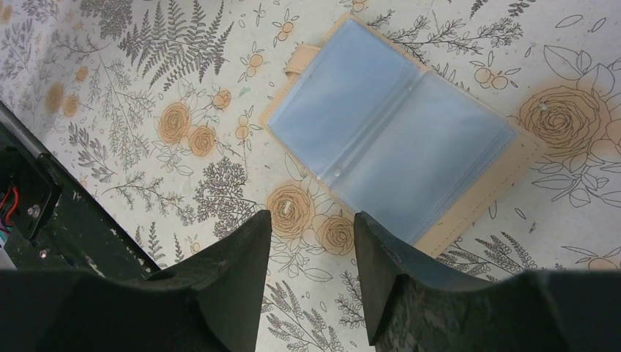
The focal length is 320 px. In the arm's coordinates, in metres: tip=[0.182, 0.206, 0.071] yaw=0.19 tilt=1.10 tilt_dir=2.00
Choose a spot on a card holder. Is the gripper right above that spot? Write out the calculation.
Card holder: pixel (414, 155)
Spot straight below the gripper: (356, 222)
Error right in the picture ≈ 0.040 m
Error up in the picture ≈ 0.039 m
Picture right, in the arm's axes = (cos(yaw), sin(yaw)) = (cos(0.19), sin(0.19)) = (0.982, 0.189)
Picture up, in the arm's axes = (-sin(yaw), cos(yaw)) = (-0.189, 0.982)
Move = error right * picture right + error up * picture up = 0.040 * (0.982, 0.189) + 0.039 * (-0.189, 0.982) = (0.032, 0.046) m
New position = tip + move = (0.182, 0.206) + (0.032, 0.046) = (0.214, 0.252) m
Length of the move = sqrt(0.032^2 + 0.046^2) = 0.056 m
Lined up (within 0.02 m)? 0.056 >= 0.02, so no
